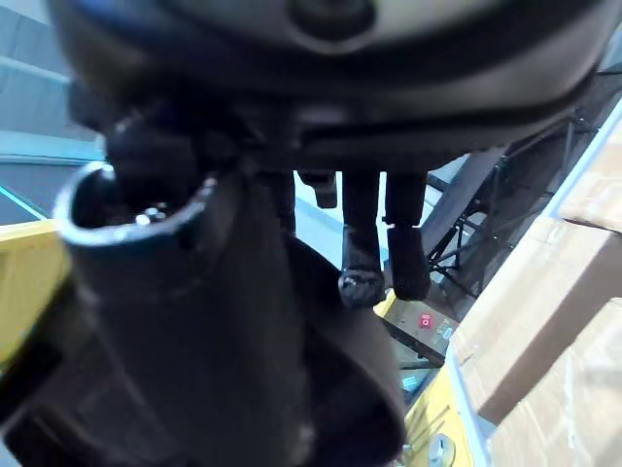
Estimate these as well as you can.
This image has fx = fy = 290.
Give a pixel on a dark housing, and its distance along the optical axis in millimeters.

column 292, row 370, 87 millimeters

